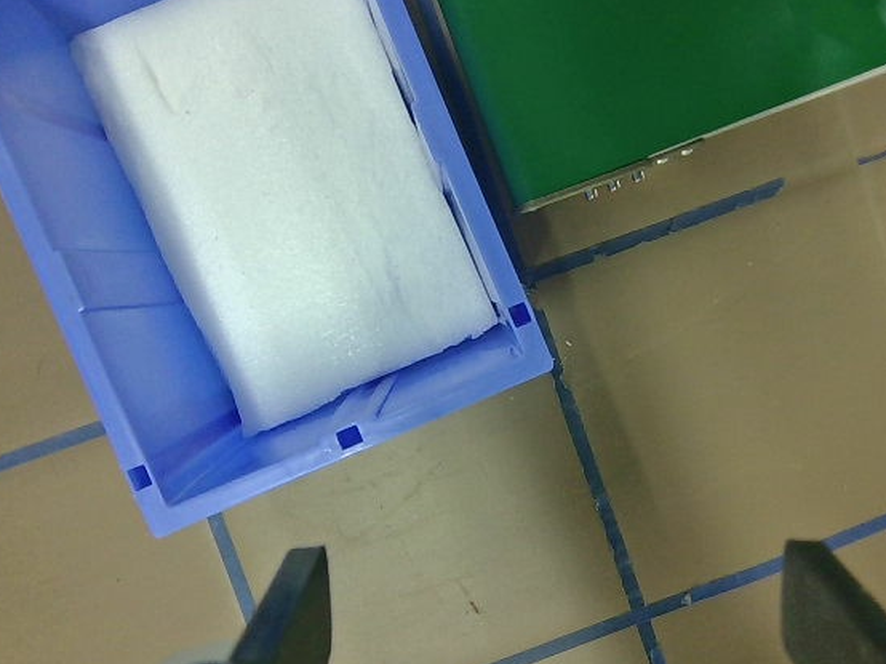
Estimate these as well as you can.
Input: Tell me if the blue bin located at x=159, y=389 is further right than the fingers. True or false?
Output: false
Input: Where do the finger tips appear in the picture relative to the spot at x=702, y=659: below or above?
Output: above
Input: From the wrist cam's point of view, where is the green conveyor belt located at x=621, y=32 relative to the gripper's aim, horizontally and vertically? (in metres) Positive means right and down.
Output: 0.058, -0.175
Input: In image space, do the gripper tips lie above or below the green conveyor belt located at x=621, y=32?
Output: below
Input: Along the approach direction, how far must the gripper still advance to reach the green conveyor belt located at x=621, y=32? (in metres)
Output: 0.266
